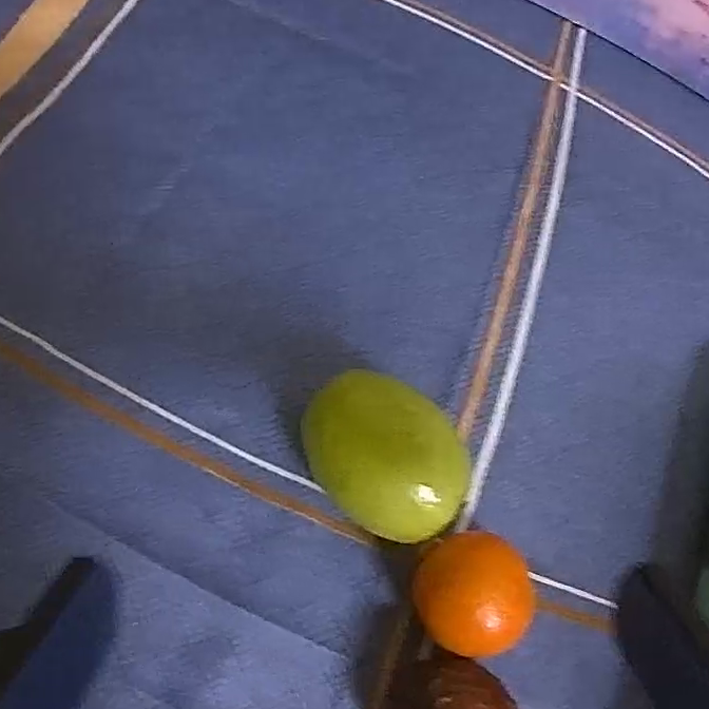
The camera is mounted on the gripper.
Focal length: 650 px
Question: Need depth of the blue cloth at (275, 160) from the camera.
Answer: 226 mm.

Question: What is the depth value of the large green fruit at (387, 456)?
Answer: 165 mm.

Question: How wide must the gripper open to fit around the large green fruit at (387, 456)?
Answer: 49 mm.

